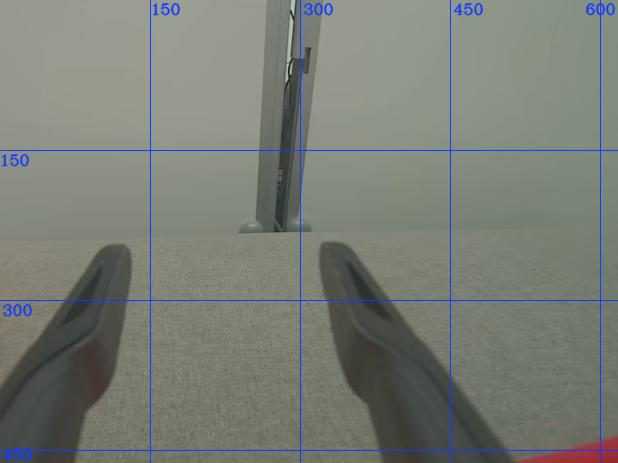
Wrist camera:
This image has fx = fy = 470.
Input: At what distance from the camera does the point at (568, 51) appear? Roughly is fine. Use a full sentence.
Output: Judging by eye, the point at (568, 51) is 28 inches from the camera.
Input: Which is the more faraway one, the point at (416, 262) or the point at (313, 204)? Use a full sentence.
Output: From the camera's viewpoint, the farther of the point at (416, 262) and the point at (313, 204) is the point at (313, 204).
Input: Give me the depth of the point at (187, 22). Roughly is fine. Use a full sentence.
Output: The point at (187, 22) is at a depth of 23 inches.
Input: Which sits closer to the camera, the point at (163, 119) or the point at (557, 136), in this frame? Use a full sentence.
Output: The point at (163, 119) and the point at (557, 136) differ in depth, and the closer of them is the point at (163, 119).
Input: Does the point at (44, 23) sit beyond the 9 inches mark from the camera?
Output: yes
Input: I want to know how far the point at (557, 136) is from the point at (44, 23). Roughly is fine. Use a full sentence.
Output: The segment joining the point at (557, 136) and the point at (44, 23) has a length of 29 inches.
